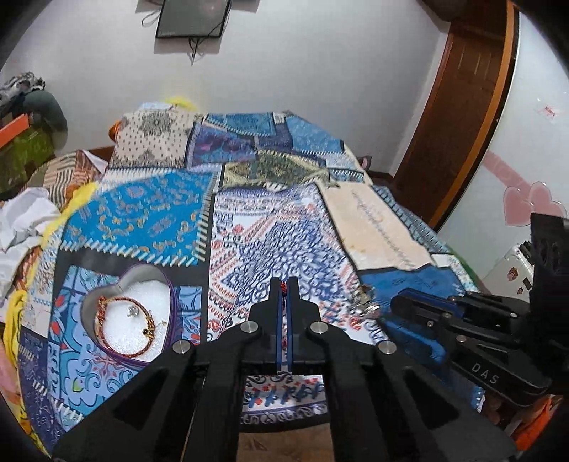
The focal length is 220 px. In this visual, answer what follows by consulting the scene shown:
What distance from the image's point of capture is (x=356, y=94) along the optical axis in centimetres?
141.4

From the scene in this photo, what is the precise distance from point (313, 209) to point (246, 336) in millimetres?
229

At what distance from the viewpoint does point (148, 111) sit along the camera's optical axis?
18.31 inches

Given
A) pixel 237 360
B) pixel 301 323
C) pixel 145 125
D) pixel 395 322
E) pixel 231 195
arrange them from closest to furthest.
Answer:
pixel 237 360
pixel 301 323
pixel 395 322
pixel 231 195
pixel 145 125

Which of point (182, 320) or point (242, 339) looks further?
point (182, 320)

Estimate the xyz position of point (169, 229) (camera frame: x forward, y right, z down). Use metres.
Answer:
(0.255, -0.150, 0.001)

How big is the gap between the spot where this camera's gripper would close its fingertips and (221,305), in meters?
0.102

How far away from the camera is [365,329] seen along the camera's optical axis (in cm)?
16.5

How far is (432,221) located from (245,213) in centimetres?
125.6

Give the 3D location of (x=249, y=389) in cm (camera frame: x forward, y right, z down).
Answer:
(11.2, -2.3, 10.4)

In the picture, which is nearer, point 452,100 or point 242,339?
point 242,339

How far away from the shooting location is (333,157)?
2.261 ft

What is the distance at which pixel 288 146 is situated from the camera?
2.181 ft

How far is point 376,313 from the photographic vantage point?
18.0 centimetres

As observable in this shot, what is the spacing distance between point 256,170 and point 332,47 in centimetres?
136.9

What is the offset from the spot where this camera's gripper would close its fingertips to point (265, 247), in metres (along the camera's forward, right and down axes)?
(0.116, -0.023, -0.014)

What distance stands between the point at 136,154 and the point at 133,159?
0.015 metres

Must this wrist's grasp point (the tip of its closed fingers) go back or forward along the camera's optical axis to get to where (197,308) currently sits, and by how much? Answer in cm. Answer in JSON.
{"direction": "forward", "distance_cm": 6.2}

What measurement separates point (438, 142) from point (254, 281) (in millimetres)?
2050

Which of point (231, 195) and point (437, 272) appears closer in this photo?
point (437, 272)

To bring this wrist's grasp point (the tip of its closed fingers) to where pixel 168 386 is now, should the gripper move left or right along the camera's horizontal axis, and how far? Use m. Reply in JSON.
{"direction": "left", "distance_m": 0.035}

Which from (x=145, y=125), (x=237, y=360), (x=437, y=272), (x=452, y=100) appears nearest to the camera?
(x=237, y=360)

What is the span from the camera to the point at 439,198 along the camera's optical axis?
1498mm

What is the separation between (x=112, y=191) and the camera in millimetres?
255

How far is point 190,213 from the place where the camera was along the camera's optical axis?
279 millimetres

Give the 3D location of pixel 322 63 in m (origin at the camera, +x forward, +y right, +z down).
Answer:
(1.178, 0.254, -1.144)

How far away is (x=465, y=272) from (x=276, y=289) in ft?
1.200
